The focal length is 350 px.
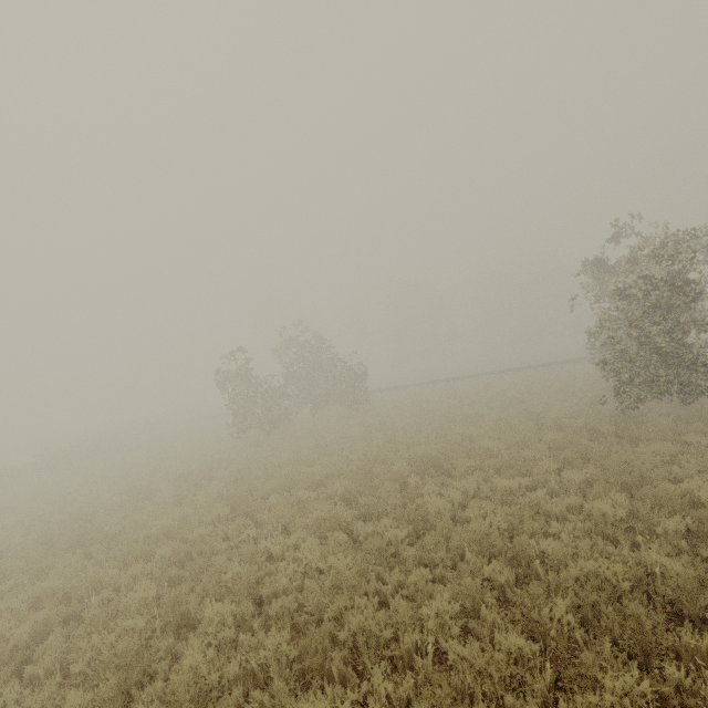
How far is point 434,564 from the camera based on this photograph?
257 inches

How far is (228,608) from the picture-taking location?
5633 millimetres

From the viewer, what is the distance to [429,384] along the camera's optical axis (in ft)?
110

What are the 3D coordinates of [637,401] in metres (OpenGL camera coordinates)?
(8.90, -1.47, -11.10)

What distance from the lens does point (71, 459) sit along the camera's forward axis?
25250mm

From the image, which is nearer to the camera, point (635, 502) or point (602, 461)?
point (635, 502)

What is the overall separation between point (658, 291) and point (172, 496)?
16320mm

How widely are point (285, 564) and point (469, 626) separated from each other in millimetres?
3853

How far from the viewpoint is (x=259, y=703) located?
4203mm

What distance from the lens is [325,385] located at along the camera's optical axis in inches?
985

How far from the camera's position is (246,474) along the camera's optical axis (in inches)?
559

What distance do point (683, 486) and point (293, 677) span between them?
7.99 m

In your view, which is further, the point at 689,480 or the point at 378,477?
the point at 378,477

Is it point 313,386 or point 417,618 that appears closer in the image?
point 417,618

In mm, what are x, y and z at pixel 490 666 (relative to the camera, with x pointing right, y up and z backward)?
(1478, -3381, -3830)

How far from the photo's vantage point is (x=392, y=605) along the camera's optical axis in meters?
5.32

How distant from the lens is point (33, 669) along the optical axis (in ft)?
17.5

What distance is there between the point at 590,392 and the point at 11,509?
26.9 m

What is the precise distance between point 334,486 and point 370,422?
394 inches

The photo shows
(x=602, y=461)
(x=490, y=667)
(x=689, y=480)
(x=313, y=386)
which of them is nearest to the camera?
(x=490, y=667)

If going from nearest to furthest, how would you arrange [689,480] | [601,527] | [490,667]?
[490,667] < [601,527] < [689,480]
